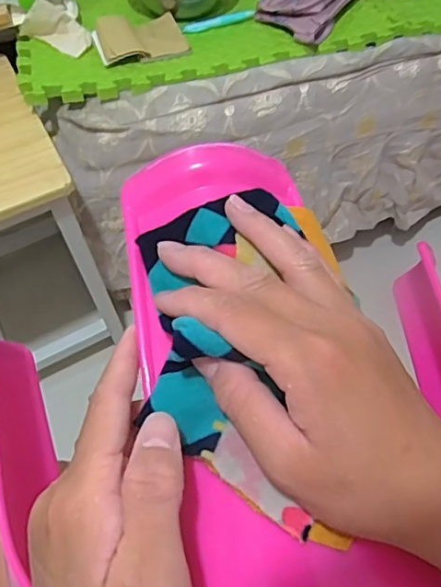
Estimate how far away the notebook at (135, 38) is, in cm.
81.2
